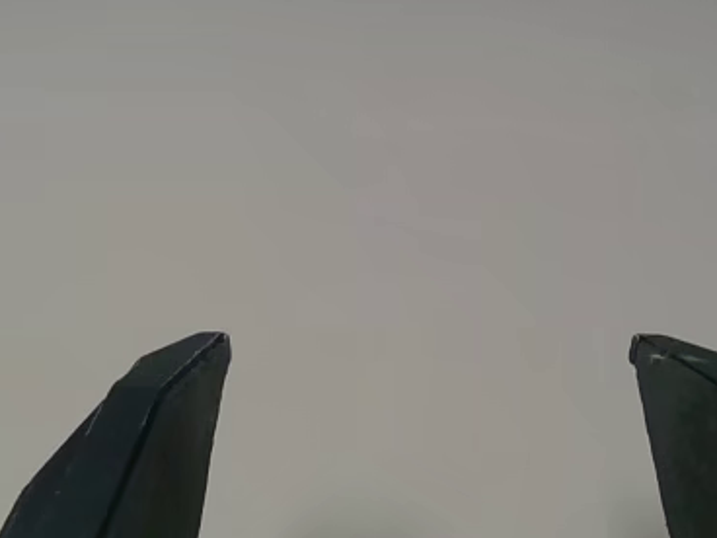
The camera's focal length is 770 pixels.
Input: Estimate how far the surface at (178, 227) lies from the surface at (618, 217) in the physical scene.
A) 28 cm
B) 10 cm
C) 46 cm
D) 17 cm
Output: D)
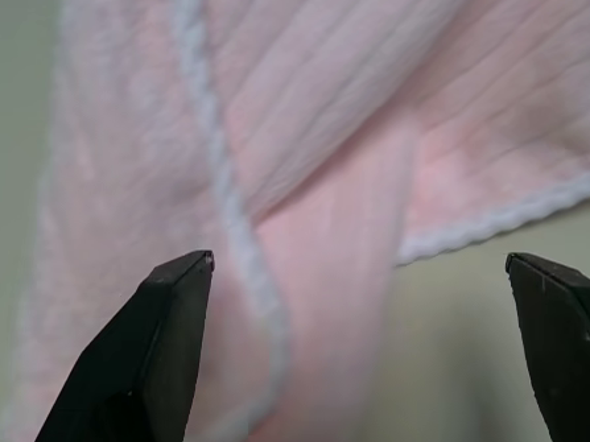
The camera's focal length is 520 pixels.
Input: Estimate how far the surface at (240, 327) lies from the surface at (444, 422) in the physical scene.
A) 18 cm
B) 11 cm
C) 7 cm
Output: C)
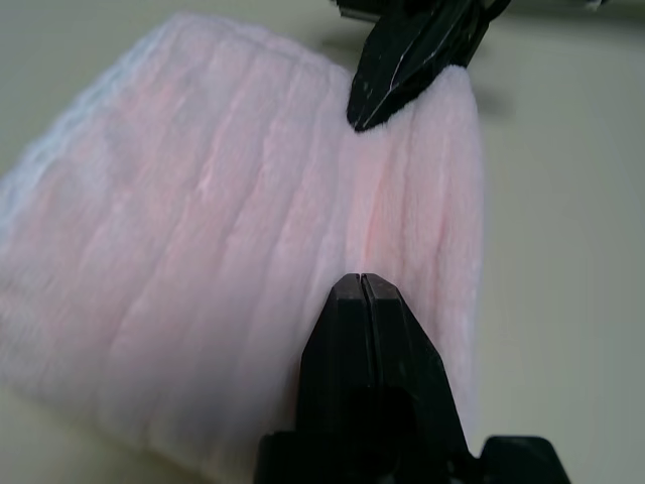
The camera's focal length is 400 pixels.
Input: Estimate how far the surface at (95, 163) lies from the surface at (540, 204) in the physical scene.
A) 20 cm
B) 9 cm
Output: A)
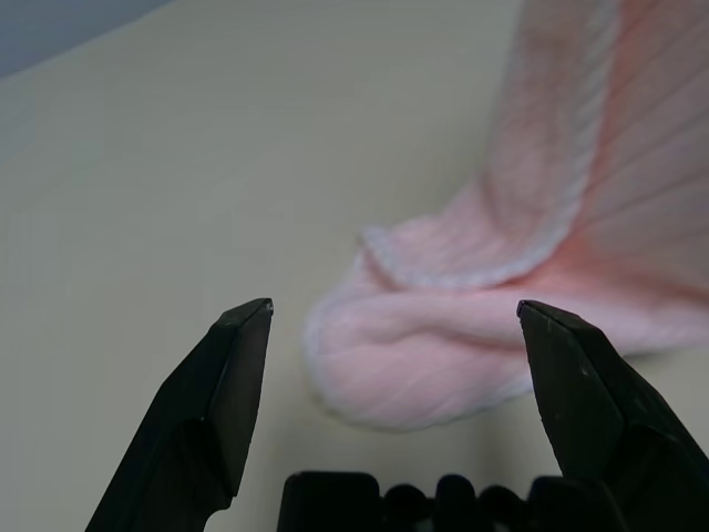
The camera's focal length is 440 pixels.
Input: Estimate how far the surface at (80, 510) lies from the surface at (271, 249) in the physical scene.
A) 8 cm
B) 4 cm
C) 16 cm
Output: C)
